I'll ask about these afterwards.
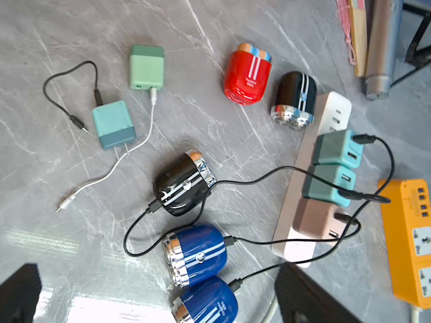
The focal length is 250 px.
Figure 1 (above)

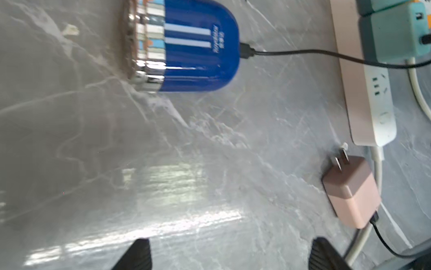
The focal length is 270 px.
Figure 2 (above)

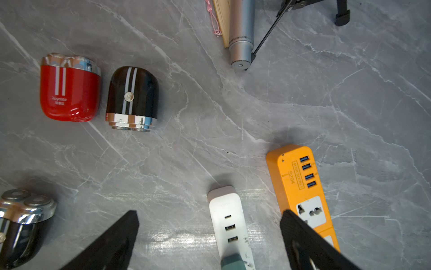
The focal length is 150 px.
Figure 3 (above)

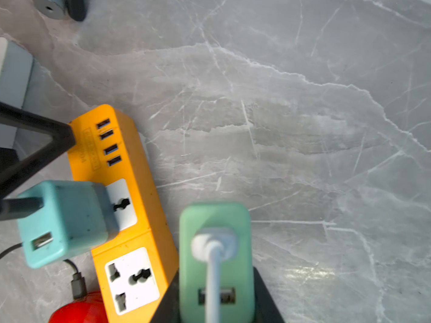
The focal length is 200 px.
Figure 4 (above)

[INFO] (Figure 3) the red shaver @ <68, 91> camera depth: 0.165 m
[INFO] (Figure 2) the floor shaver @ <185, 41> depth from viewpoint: 0.146 m
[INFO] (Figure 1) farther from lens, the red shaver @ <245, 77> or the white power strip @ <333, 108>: the white power strip
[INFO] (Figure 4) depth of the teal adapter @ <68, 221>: 0.113 m
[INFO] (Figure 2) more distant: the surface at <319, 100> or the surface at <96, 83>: the surface at <319, 100>
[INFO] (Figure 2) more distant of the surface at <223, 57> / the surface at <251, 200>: the surface at <251, 200>
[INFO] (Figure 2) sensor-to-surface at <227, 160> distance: 0.204 m
